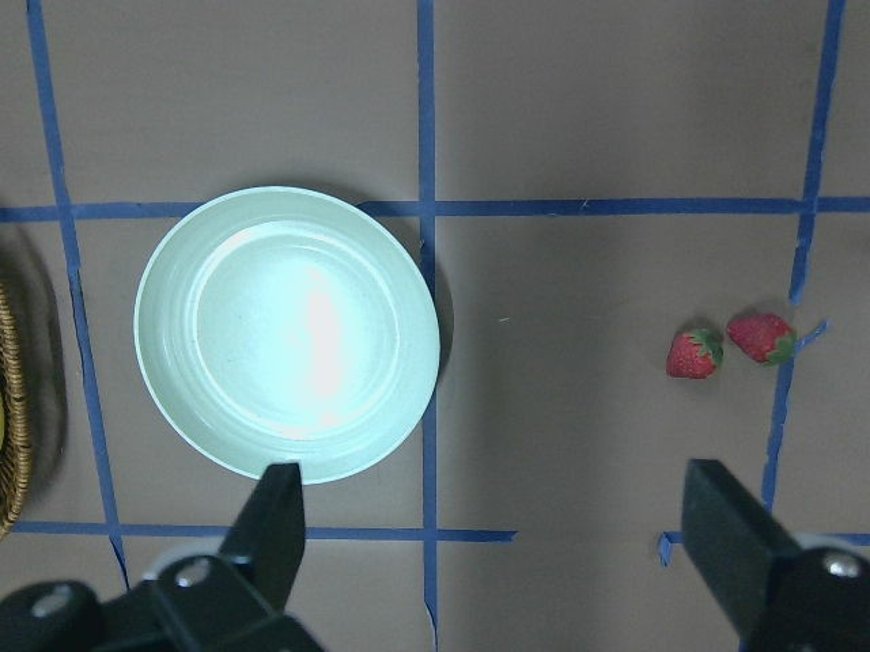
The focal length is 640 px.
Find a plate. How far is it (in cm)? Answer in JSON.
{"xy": [286, 325], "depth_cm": 42.1}
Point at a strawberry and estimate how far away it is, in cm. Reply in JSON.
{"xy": [696, 349], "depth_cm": 39.2}
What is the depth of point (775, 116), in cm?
38.2
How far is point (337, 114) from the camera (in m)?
0.39
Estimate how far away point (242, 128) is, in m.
0.40
